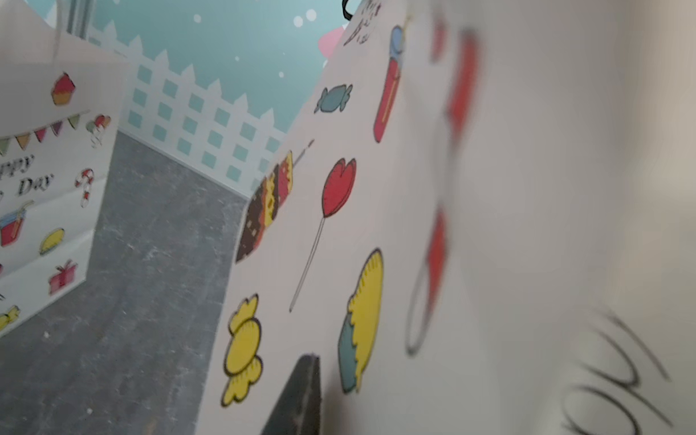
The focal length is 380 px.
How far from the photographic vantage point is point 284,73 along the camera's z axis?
711 mm

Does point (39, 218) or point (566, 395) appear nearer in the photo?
point (566, 395)

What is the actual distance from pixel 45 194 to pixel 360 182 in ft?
1.17

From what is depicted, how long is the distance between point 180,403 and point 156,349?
0.216ft

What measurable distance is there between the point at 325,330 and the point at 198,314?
1.490 ft

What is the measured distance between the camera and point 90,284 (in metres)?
0.48

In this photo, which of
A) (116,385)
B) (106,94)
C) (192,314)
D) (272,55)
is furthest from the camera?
(272,55)

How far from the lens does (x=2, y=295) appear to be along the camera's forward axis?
37.6 cm

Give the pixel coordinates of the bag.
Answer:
[544,185]

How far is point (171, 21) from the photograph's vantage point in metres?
0.71

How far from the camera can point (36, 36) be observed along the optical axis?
1.133 ft

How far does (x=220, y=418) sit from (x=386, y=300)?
0.04 metres

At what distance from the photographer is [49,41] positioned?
339mm

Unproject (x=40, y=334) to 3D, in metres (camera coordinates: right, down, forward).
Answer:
(-0.314, 0.108, 0.418)

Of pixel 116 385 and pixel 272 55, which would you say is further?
pixel 272 55

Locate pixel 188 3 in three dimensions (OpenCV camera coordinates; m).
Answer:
(-0.303, -0.383, 0.689)

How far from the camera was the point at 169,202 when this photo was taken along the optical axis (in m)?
0.65

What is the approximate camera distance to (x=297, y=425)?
75 mm
